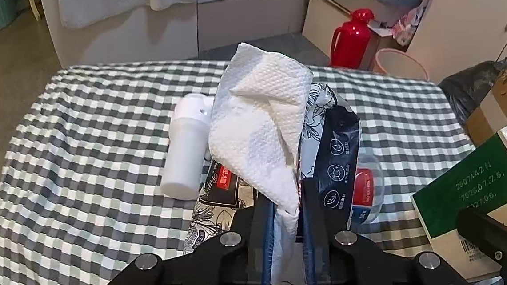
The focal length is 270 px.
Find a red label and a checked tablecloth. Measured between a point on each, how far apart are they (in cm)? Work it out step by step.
Red label: at (369, 181), depth ≈ 19.1 cm
Checked tablecloth: at (73, 168), depth ≈ 20.6 cm
Offset in the image plane ≈ 26.8 cm
Depth offset = 20.6 − 19.1 = 1.5 cm
Distance = √(offset in the image plane² + depth offset²) = √(26.8² + 1.5²) = 26.8 cm
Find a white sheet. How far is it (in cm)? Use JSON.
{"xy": [257, 124], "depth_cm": 11.8}
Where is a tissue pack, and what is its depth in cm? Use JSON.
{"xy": [338, 154], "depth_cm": 14.8}
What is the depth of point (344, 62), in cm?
106.9
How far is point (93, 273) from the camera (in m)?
0.15
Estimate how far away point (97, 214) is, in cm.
18.5
